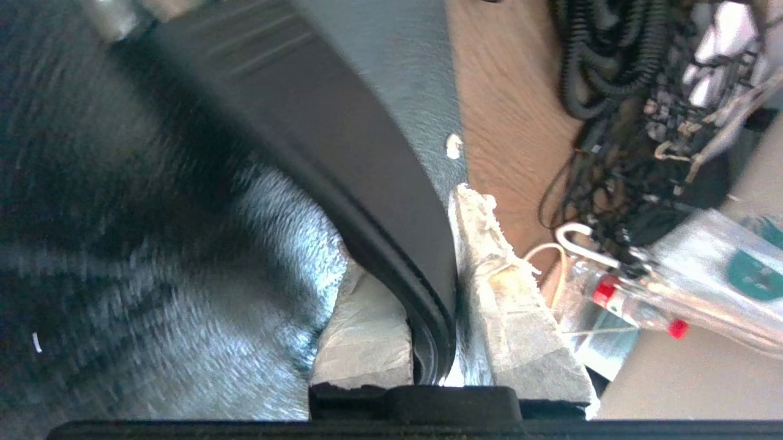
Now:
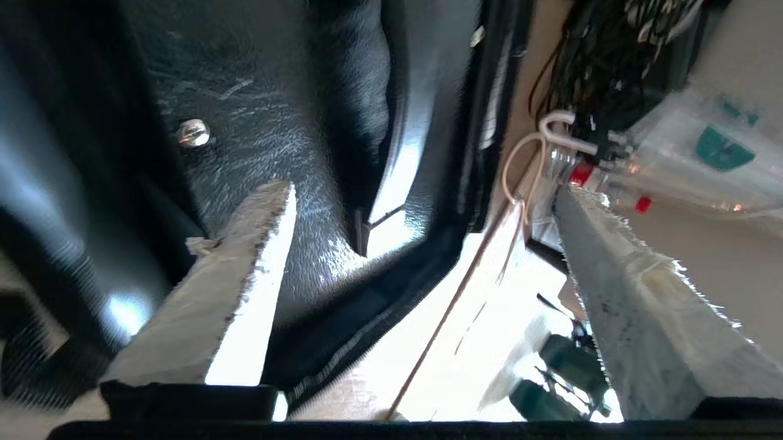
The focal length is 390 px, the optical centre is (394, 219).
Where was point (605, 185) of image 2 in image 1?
[633, 303]
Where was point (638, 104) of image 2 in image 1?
[670, 219]
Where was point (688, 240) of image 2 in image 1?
[739, 378]
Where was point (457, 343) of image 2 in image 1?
out of view
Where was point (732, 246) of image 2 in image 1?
out of view
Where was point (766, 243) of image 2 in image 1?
out of view
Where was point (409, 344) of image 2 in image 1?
out of view
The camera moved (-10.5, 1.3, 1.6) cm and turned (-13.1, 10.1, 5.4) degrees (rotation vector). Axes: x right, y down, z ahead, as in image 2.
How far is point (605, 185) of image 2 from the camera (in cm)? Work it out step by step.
In image 1: (633, 303)
Lens distortion: small
Without the rotation = (633, 303) rotated by (13.1, -10.1, -5.4) degrees = (546, 192)
Parallax in x = 546 - 605 = -59 px
Pixels from centre = 546 - 394 = 152 px
Depth = (focal length · move right - pixels from centre · move ahead) / parallax = (390 · (-10.5) - 152 · 1.6) / (-59) = (-4095 - 243.2) / (-59) = -4338.2 / (-59) = 73.5 cm
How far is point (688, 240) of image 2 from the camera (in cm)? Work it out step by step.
In image 1: (739, 378)
Lens distortion: too large to triangulate
Depth ≈ 73.2 cm
